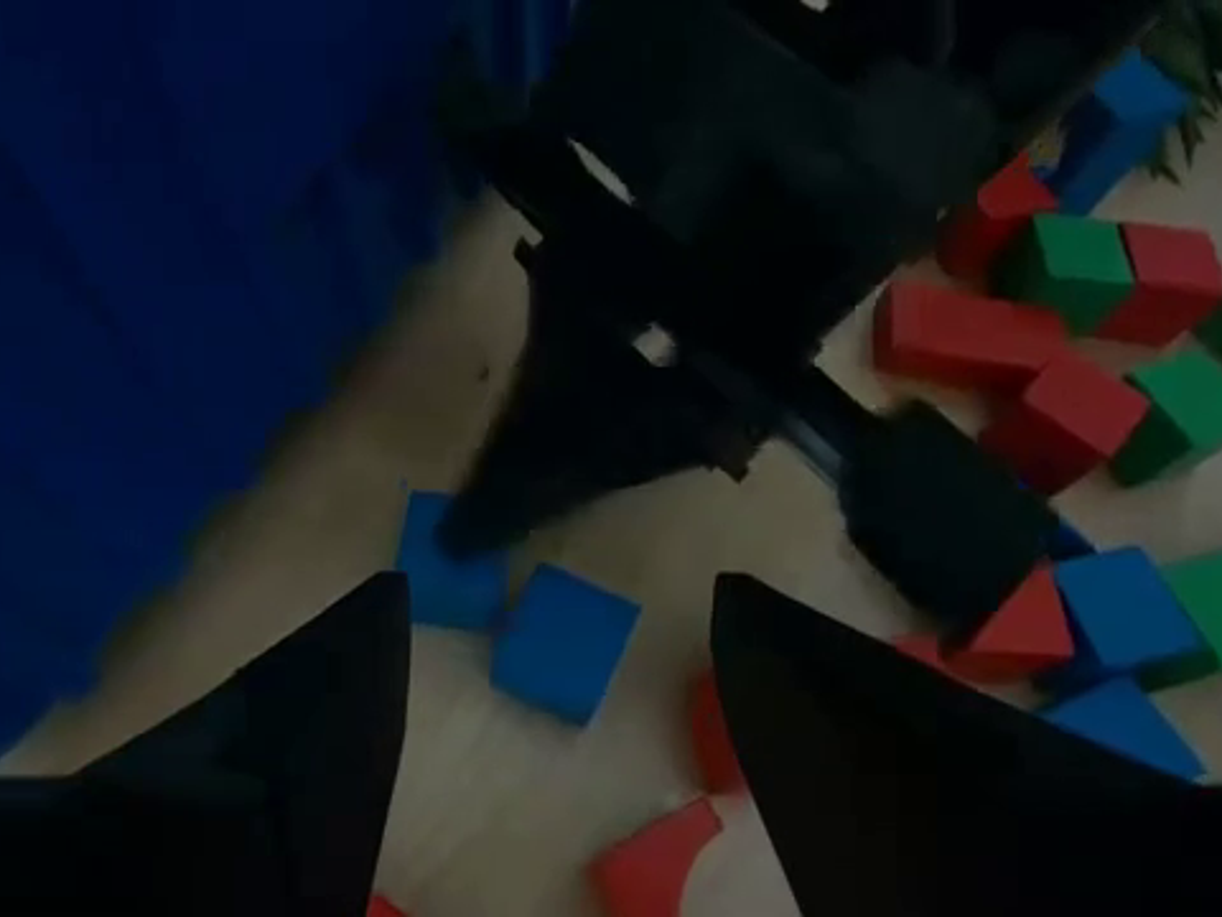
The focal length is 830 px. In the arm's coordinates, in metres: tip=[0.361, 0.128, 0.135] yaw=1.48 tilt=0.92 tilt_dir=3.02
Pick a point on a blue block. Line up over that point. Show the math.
Blue block: pixel (563, 645)
Going straight down, the gripper lands at: (521, 804)
Error right in the picture ≈ 0.011 m
Error up in the picture ≈ 0.035 m
Picture right, in the arm's axes = (cos(yaw), sin(yaw)) = (cos(1.48), sin(1.48)) = (0.091, 0.996)
Picture up, in the arm's axes = (-sin(yaw), cos(yaw)) = (-0.996, 0.091)
Move = error right × picture right + error up × picture up = 0.011 × (0.091, 0.996) + 0.035 × (-0.996, 0.091) = (-0.034, 0.014) m
New position = tip + move = (0.361, 0.128) + (-0.034, 0.014) = (0.327, 0.142) m
Distance to move = √((-0.034)² + 0.014²) = 0.037 m
Lined up to begin with (within 0.02 m)? 0.037 ≥ 0.02, so no
